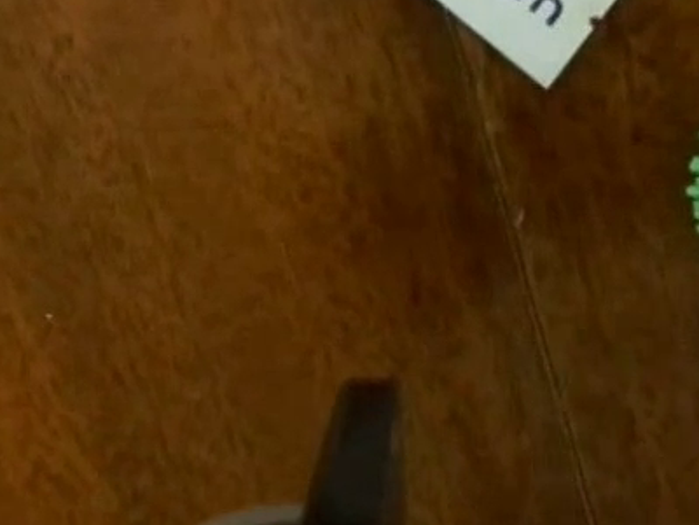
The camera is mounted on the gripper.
Question: Taking 10 centimetres as the threshold, is point <177, 324> beyond it from the camera? (yes/no)
Answer: yes

Question: Tell me the distance from the viewpoint to point <95, 308>. Round it. Spell it out.
Answer: twenty-four centimetres

Question: the depth at point <103, 39>? Round it. Spell it out.
Answer: twenty-three centimetres

Question: Work out how far point <418, 42> is from the camera's viewpoint. Round it. Spell it out.
Answer: twenty-three centimetres

Question: How far back from the lens is point <455, 270>? Round it. Spell it out.
Answer: twenty-four centimetres

Question: Range to point <156, 286>? Round it. Spell it out.
Answer: twenty-four centimetres

